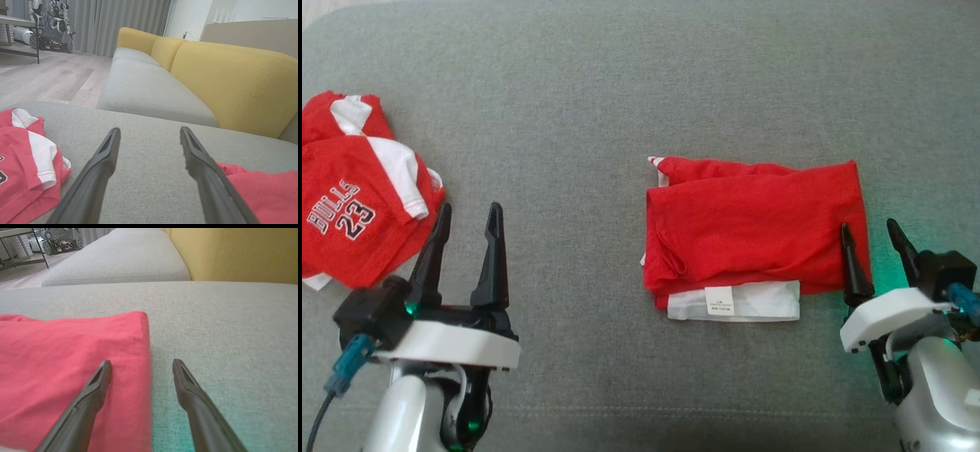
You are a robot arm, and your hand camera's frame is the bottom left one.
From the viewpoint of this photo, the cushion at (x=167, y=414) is 115 millimeters away.
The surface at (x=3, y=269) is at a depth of 2009 millimeters.
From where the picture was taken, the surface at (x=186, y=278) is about 554 millimeters away.
